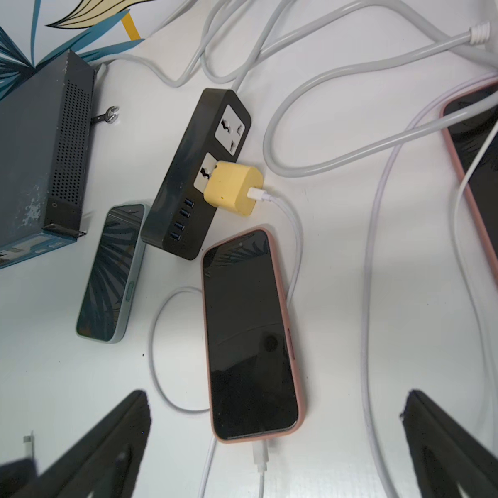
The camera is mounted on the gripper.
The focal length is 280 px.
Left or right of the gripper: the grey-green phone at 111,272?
left
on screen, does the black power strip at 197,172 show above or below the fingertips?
above
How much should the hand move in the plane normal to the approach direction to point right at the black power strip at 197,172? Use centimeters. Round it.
left 7 centimeters, up 3 centimeters
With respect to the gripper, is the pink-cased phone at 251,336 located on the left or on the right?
left
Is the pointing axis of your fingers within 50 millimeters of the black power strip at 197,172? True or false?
false
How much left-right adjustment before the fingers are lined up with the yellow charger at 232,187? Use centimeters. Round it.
left 4 centimeters
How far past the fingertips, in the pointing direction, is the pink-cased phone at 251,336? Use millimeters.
105 millimeters
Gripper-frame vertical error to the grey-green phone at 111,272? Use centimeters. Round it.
down 8 centimeters
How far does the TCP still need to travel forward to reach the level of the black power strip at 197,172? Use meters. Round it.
0.20 meters
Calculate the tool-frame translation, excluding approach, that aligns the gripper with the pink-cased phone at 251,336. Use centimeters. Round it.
left 2 centimeters, down 7 centimeters
